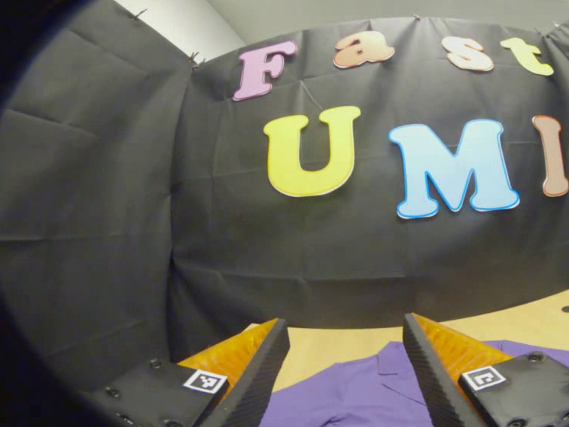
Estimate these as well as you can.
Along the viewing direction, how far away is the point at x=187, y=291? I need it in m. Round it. 1.01 m
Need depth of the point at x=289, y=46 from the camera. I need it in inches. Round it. 37 in
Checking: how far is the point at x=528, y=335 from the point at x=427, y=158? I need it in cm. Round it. 67 cm
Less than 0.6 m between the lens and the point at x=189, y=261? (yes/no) no
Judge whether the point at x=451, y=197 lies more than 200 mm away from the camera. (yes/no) yes
